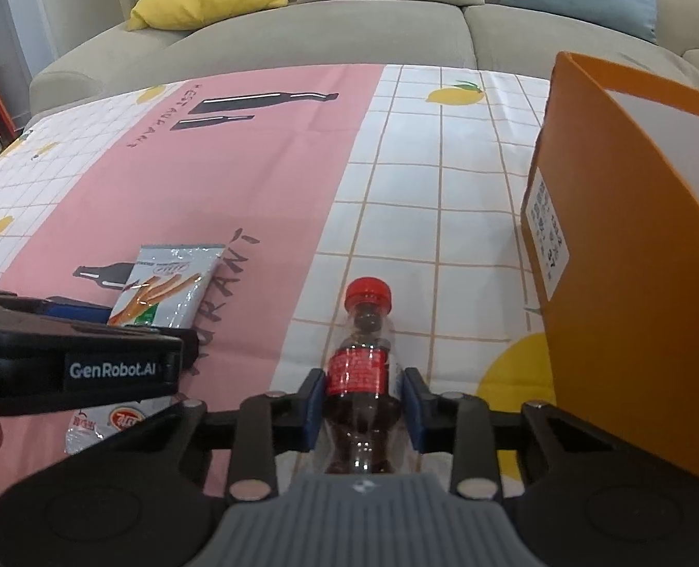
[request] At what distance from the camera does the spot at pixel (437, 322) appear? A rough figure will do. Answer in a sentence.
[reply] The camera is 18 centimeters from the spot at pixel (437, 322).
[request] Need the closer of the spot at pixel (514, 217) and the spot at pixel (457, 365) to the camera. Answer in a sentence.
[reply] The spot at pixel (457, 365) is in front.
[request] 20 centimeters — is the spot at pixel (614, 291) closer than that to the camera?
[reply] yep
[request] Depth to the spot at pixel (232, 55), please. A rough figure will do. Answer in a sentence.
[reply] Its depth is about 53 centimeters.
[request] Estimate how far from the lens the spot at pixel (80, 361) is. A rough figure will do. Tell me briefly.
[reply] Somewhere near 8 centimeters.
